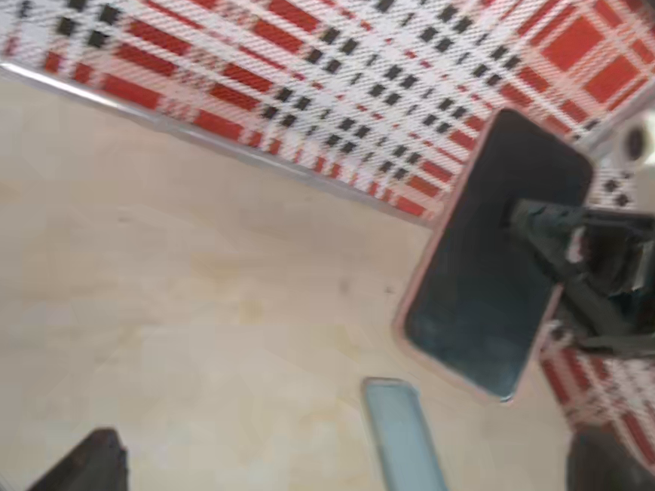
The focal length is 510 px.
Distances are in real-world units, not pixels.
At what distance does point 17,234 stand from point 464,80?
1.823 feet

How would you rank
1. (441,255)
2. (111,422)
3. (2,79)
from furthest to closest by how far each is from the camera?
(2,79) > (111,422) > (441,255)

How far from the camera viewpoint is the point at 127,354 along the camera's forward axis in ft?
1.363

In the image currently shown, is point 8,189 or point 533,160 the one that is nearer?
point 533,160

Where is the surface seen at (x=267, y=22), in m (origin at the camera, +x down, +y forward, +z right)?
(-0.241, 0.560, -0.069)

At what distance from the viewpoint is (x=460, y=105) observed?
723 millimetres

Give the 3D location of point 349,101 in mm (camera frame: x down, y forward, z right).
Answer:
(-188, 679, 31)

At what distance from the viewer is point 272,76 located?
0.622m

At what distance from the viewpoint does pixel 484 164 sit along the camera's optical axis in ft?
0.958

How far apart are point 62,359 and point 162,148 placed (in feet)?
0.824

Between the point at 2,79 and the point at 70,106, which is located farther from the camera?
the point at 70,106

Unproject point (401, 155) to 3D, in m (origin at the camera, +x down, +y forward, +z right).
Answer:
(-0.135, 0.784, 0.117)

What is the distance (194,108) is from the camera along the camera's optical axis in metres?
0.637

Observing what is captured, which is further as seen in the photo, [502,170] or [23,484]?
[23,484]

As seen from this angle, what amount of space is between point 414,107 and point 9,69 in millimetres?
494

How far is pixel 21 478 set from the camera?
13.14 inches

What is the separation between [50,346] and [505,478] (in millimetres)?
488

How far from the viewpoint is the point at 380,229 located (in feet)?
2.448

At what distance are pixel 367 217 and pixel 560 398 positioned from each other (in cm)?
41.9

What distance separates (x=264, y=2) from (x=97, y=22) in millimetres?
177

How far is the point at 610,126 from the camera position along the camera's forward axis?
79.9cm

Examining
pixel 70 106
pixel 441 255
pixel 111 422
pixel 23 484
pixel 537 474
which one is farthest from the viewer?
pixel 537 474

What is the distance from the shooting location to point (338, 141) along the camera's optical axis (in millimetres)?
737
